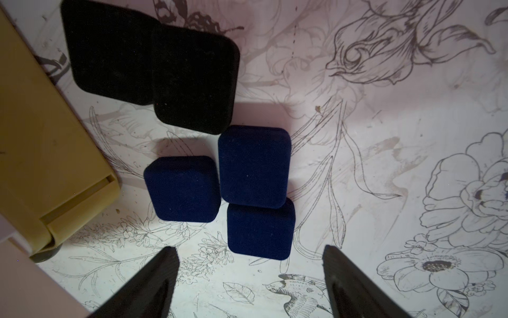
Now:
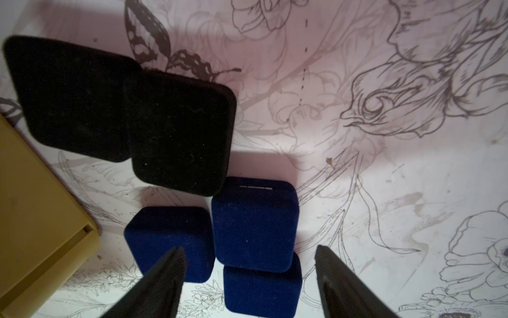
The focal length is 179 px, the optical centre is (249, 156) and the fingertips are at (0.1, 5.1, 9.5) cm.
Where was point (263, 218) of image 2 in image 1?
[261, 152]
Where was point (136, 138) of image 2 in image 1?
[159, 80]
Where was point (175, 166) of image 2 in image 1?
[189, 104]
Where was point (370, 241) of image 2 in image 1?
[356, 187]
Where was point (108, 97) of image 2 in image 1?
[138, 44]
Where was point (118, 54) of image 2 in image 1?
[145, 13]
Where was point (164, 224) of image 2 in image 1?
[177, 166]
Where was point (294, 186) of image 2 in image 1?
[288, 133]
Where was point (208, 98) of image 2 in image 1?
[217, 42]
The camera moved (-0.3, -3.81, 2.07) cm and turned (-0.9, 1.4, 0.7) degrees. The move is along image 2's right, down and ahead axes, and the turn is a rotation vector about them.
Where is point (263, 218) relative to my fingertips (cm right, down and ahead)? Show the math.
Match in image 1: (261, 152)
Lens distortion: small
With the camera's turn undone = (261, 152) rotated by (0.9, -1.4, -0.7) degrees = (257, 149)
Shift in y = 149 - 218 = -69 px
Pixels from centre = 149 - 156 = -7 px
Depth = (focal length * move down - pixels from centre * move ahead) / shift = (179 * (-3.81) - (-7) * 2.07) / (-69) = (-681.99 - (-14.49)) / (-69) = -667.5 / (-69) = 9.7 cm
Right of the camera ~ 0.8 cm
Down from the camera ~ 3.1 cm
Offset = (right, down, depth) - fingertips = (0.8, 3.1, 9.7) - (0.1, 5.1, 9.5) = (0.7, -2.0, 0.2) cm
Would the fingertips close on that exact spot? maybe
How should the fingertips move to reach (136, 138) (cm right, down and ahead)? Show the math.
Match in image 1: (159, 80)
Lens distortion: small, but non-square pixels can throw off triangulation
Depth by eye ~ 9.3 cm
Right of the camera = (x - centre x) * depth / focal length = (136 - 249) * 9.3 / 179 = -5.9 cm
Down from the camera = (y - centre y) * depth / focal length = (138 - 156) * 9.3 / 179 = -0.9 cm
Offset = (right, down, depth) - fingertips = (-5.9, -0.9, 9.3) - (0.1, 5.1, 9.5) = (-6.0, -6.0, -0.2) cm
Would the fingertips close on that exact spot? no
